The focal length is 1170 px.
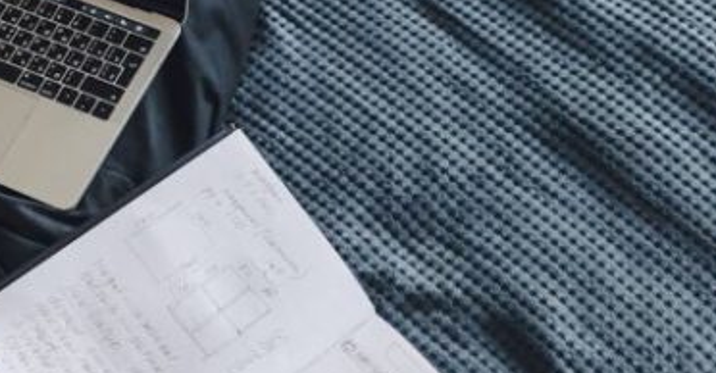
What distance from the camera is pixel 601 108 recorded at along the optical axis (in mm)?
1072

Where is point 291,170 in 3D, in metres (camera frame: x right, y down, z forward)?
(-0.06, -0.01, 1.05)

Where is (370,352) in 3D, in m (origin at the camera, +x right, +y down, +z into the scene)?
(0.01, 0.13, 0.93)

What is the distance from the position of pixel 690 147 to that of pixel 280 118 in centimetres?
37

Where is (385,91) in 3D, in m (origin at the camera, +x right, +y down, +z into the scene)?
(0.03, -0.09, 1.09)

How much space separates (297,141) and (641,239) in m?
0.32

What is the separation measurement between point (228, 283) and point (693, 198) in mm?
411

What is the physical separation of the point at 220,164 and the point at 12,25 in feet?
0.74

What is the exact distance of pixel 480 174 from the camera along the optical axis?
1043 mm

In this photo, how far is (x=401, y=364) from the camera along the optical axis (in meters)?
0.93

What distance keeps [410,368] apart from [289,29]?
373 millimetres

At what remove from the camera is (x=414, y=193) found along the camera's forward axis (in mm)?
1036

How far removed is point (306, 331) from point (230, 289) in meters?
0.07

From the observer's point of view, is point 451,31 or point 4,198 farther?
point 451,31

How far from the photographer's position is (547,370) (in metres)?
0.96

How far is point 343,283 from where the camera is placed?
954mm

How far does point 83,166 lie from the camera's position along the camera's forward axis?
96 cm

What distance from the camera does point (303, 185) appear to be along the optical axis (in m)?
1.04

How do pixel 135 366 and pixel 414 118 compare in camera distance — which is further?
pixel 414 118

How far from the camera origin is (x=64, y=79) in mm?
997
